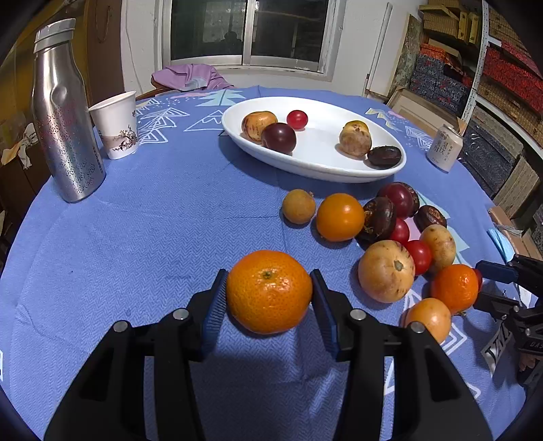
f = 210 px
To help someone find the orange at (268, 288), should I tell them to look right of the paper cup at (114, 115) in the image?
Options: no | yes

yes

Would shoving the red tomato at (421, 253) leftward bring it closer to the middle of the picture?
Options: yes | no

yes

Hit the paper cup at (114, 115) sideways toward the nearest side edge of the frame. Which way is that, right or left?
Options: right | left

left

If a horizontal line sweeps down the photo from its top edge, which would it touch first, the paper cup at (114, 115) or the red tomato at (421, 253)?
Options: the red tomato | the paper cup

the paper cup

